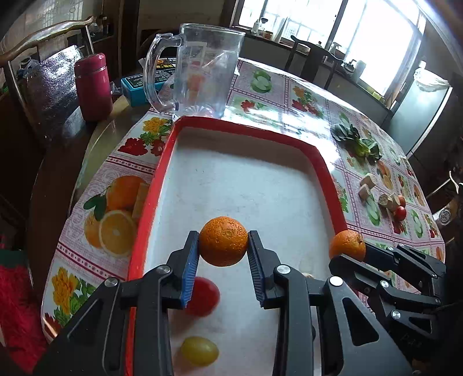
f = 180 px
A horizontal scan of the image sees the red tomato seen at (205,296) before the red flask. At which edge, left or right, does the scan finish? Answer: left
If I tell a helper to swap the red tomato seen at (205,296) with the red flask, in which direction would they carry the red tomato seen at (205,296) across the image, left or right? Answer: left
If the image is covered over from the top downward, is the red flask hidden before the red tomato seen at (205,296)? Answer: yes
Is the claim 'the red tomato seen at (205,296) is nearer the camera than the red flask' false? Answer: no
A vertical line starts at the photo's centre and slides sideways. To reach a side edge without ever crossing the red-rimmed tray seen at (324,165), which way should it slide, right or left? Answer: left
